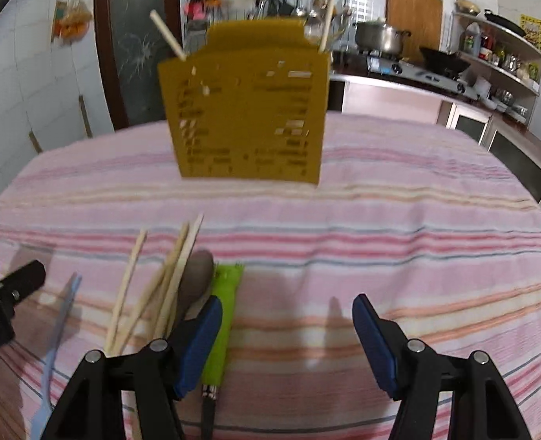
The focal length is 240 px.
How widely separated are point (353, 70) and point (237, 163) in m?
1.007

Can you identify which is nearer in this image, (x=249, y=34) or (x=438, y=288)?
(x=438, y=288)

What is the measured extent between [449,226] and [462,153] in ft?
0.722

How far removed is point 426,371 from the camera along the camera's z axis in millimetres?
53

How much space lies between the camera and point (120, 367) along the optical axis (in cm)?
6.4

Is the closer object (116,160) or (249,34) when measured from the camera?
(249,34)

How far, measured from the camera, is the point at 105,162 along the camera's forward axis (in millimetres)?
298

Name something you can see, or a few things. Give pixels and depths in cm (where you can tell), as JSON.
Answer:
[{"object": "pot", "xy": [379, 39], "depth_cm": 79.6}, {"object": "light blue fork", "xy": [50, 357]}, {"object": "green-handled knife", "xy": [226, 325]}, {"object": "dark spoon", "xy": [197, 282], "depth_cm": 14.0}]

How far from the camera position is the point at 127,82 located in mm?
1236

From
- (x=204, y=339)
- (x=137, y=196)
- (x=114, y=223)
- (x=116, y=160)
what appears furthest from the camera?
(x=116, y=160)

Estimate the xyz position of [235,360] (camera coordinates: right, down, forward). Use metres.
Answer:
(-0.020, 0.077, 0.117)

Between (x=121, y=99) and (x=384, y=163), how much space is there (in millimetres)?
1771

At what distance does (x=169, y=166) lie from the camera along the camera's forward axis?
272 mm

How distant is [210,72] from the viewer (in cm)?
17.3

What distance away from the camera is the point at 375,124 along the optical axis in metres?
0.339

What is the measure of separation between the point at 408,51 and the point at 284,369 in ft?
5.698

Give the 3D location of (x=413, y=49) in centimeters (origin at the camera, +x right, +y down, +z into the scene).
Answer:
(88.0, -111.5, 105.7)

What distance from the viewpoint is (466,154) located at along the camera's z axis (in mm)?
290
